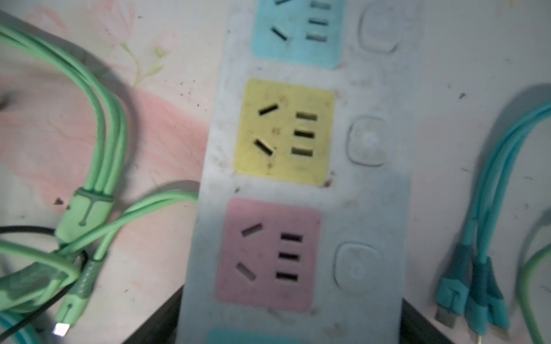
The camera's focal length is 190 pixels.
From the lens, the power strip at x=298, y=184 is about 7.0 centimetres away.
Measured in 3D, the distance from pixel x=403, y=331 to the power strip at x=298, y=184 is 6.1 centimetres.
The 3D distance between pixel x=276, y=244 and pixel x=156, y=129 comes to 8.9 centimetres.
The actual distance between pixel x=52, y=95 and pixel x=453, y=160 is close to 22.1 centimetres.
Relative to the camera, pixel x=403, y=331 sits at a depth of 6.8 centimetres.
Pixel x=156, y=129 lies at roughly 10.5 centimetres from the camera.
Along the camera's viewing axis, pixel x=74, y=312 is 9.7 centimetres out.
The distance from the camera to pixel x=52, y=95 is 10.5 centimetres.
